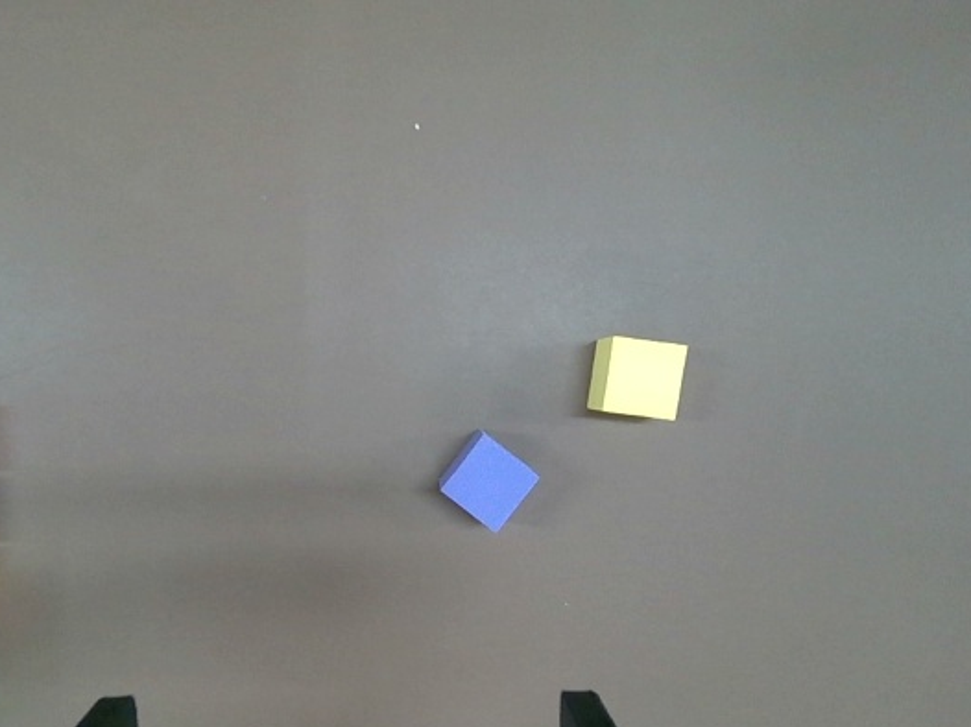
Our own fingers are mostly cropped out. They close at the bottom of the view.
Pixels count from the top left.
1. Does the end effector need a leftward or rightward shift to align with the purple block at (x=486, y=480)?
I'd say right.
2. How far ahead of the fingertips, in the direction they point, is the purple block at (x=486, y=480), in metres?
Roughly 0.43 metres.
